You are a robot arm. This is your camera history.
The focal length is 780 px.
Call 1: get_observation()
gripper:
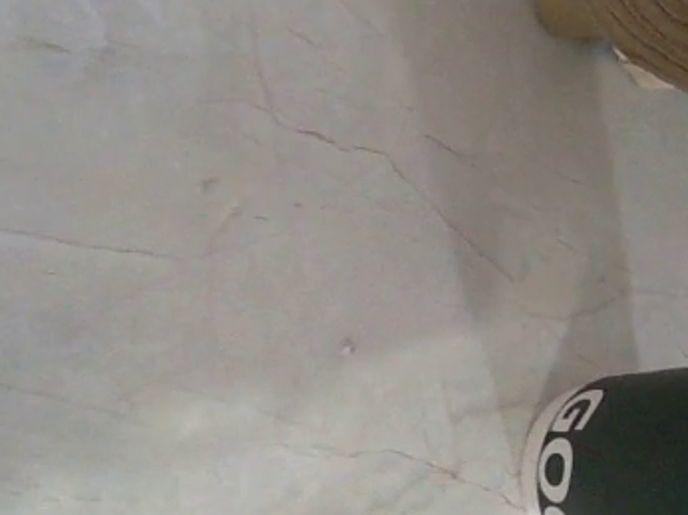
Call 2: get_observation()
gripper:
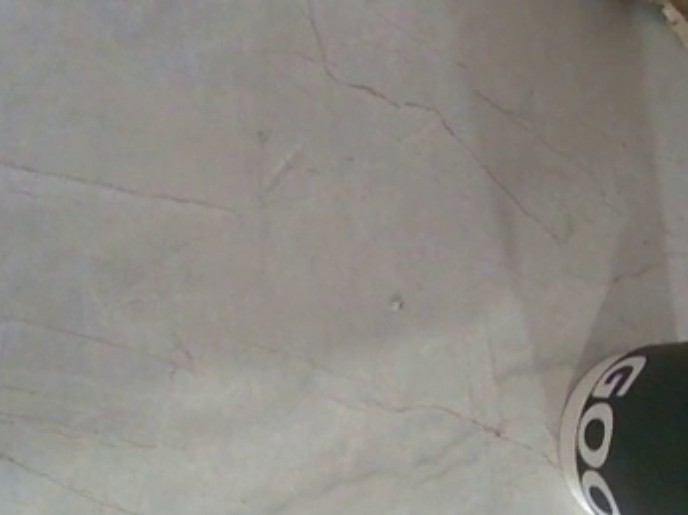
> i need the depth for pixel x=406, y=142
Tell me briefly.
Roughly 241 millimetres from the viewpoint.
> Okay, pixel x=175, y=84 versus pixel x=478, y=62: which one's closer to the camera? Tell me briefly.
pixel x=175, y=84
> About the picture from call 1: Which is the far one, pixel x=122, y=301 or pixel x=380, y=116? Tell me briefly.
Farther: pixel x=380, y=116
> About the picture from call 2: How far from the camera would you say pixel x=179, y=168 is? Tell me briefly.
Maybe 216 millimetres.
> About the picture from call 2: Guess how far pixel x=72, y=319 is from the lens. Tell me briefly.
I'd estimate 203 millimetres.
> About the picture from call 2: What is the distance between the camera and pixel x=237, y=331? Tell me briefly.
It's roughly 217 millimetres from the lens.
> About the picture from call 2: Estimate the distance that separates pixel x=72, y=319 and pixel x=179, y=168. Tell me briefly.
Roughly 48 millimetres in a straight line.
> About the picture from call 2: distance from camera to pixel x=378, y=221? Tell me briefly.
Around 235 millimetres.
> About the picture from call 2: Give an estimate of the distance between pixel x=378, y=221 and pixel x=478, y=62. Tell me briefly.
Around 63 millimetres.
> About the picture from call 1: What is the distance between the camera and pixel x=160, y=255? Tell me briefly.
Approximately 217 millimetres.
